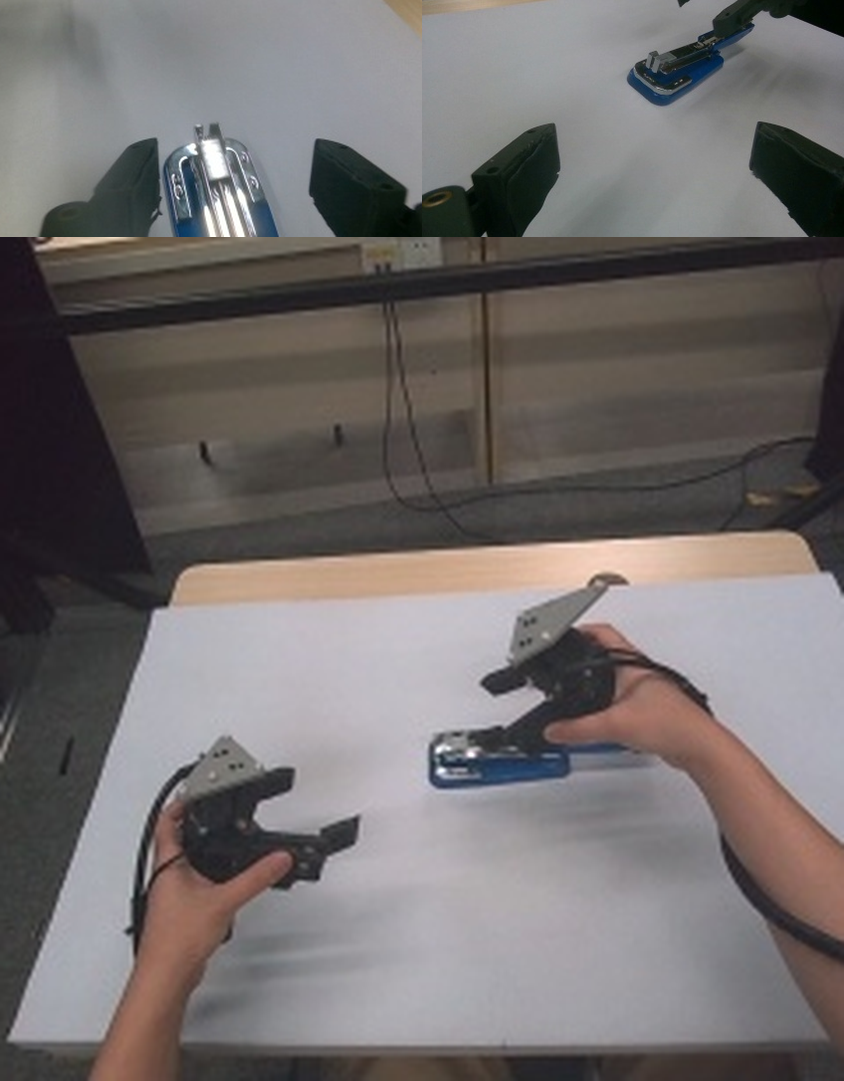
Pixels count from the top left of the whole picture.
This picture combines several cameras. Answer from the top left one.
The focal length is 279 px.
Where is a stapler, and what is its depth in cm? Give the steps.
Position in the image: (222, 204)
Edge pixels: (173, 227), (267, 204)
Apparent size = sqrt((267 - 173)**2 + (227 - 204)**2) = 97 px
Real size ~ 5.5 cm
Depth = focal length * real size / apparent size = 279 * 5.5 / 97 = 15.8 cm
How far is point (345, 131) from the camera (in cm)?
20.8
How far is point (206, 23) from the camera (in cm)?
27.4
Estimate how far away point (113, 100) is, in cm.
21.6
